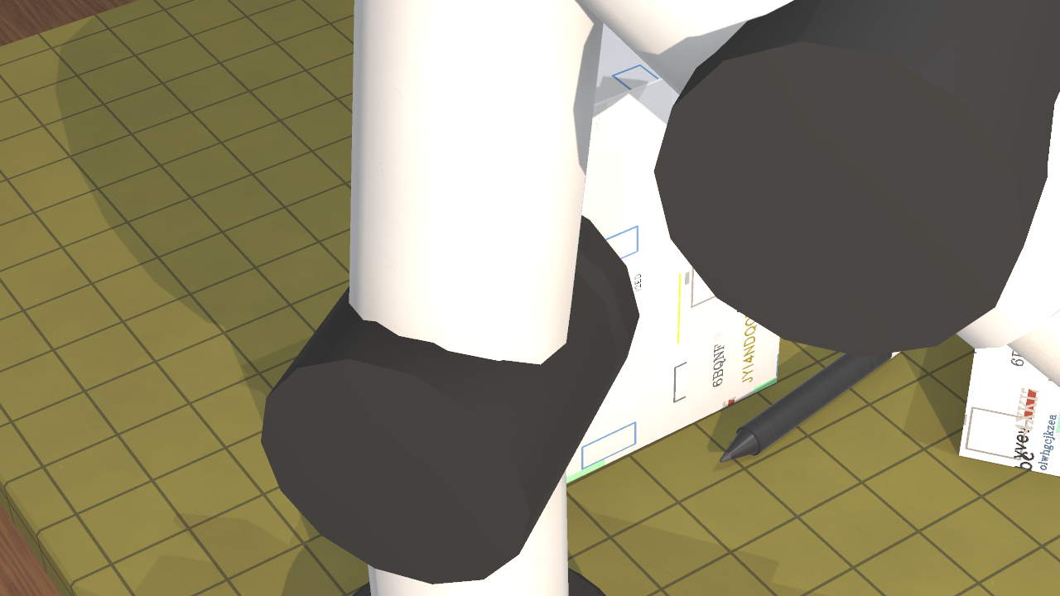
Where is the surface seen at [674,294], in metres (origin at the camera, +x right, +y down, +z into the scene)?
(0.068, -0.002, 0.951)

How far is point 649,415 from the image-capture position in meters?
0.990

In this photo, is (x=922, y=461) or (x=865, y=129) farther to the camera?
(x=922, y=461)

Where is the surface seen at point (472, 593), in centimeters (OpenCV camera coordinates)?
(-2.2, 11.3, 76.9)

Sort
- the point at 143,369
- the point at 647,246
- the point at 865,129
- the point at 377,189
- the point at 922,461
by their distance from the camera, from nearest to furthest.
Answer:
the point at 865,129
the point at 377,189
the point at 647,246
the point at 922,461
the point at 143,369

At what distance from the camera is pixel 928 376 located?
1037 millimetres

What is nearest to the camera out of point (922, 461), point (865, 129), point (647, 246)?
point (865, 129)

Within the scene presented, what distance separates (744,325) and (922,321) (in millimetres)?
424

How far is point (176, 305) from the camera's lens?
1097mm

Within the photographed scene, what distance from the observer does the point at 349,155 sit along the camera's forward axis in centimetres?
120.4

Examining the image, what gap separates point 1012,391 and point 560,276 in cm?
34.6

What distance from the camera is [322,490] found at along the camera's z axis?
73.2 centimetres

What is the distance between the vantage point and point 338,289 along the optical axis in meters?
1.105

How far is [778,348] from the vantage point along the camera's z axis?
1021mm

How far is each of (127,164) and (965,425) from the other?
0.524m

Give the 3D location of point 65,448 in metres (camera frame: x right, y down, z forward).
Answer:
(-0.233, 0.075, 1.011)

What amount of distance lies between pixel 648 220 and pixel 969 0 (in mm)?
369

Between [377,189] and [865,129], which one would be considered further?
[377,189]

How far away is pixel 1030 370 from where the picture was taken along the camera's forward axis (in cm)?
94.3

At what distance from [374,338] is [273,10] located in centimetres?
68.7

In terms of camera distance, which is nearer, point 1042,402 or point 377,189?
point 377,189

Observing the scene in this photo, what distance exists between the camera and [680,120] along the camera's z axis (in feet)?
1.835

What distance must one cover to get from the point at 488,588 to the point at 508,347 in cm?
12.1
